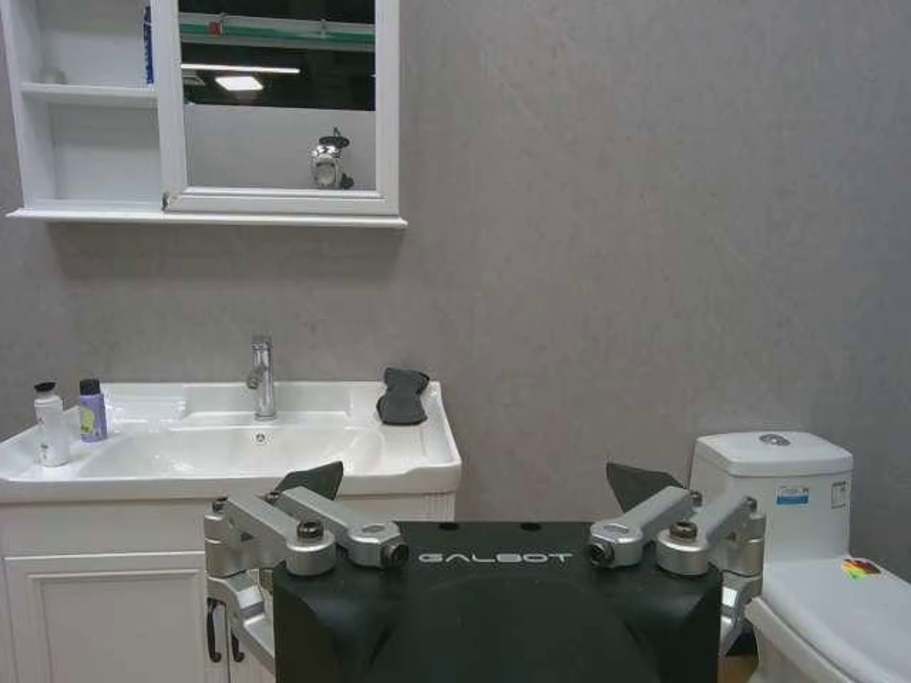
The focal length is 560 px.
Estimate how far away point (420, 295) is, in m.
1.31
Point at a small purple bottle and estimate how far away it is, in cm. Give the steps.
Pixel: (93, 410)
Edge pixels: (90, 378), (95, 441)
Size in the image = sqrt((95 - 90)^2 + (441 - 378)^2) = 63 px
Physical size: about 12.4 cm
Depth = focal length * physical size / size in the image = 560 * 12.4 / 63 = 110.2 cm
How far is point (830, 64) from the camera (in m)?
1.27
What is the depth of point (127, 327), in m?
1.26
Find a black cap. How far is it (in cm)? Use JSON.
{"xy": [46, 387], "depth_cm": 93.5}
